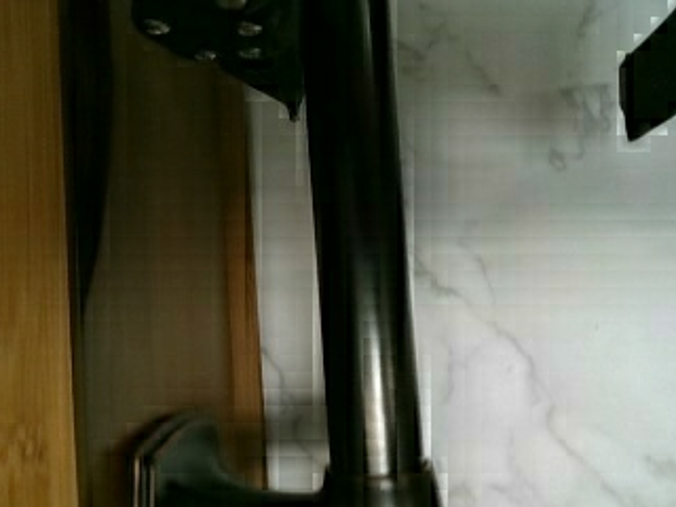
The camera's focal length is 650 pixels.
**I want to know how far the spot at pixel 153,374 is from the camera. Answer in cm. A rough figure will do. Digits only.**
15

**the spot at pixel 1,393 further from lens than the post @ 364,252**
No.

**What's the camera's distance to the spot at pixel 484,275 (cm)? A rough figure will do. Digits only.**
22

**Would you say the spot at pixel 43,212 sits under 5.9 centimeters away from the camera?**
No.

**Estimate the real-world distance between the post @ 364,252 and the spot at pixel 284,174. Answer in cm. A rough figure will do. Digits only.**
10

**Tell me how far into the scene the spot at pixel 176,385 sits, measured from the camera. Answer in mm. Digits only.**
160

